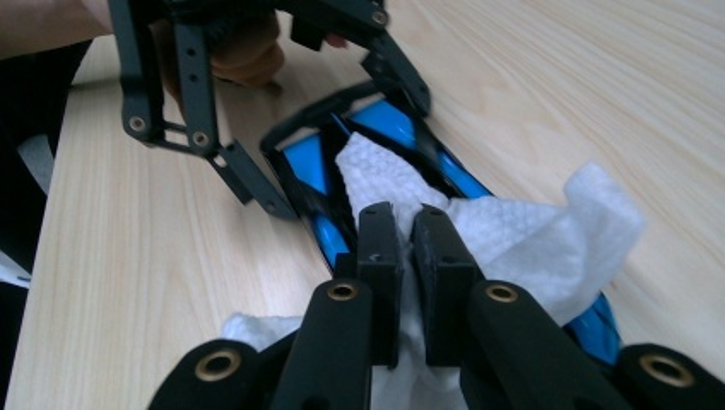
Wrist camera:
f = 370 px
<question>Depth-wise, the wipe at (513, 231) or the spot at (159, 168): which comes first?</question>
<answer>the wipe at (513, 231)</answer>
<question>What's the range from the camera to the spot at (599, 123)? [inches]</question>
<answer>6.7 inches</answer>
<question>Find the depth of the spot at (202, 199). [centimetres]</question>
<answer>19.0 centimetres</answer>
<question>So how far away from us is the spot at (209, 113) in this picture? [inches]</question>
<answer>5.6 inches</answer>
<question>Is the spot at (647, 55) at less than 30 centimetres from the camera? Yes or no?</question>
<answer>yes</answer>
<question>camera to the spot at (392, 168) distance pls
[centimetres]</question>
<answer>12.0 centimetres</answer>
